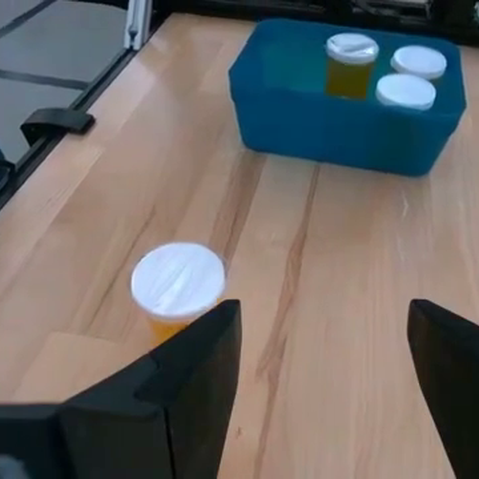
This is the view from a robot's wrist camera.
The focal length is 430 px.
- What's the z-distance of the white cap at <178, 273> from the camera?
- The distance between the lens and the white cap at <178, 273> is 21.1 cm.
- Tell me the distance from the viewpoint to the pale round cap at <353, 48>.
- The camera is separated from the pale round cap at <353, 48> by 37.0 cm.
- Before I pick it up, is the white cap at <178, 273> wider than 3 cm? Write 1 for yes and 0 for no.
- 1
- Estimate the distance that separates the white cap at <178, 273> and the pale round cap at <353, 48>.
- The vector from the white cap at <178, 273> to the pale round cap at <353, 48> has a length of 26.6 cm.
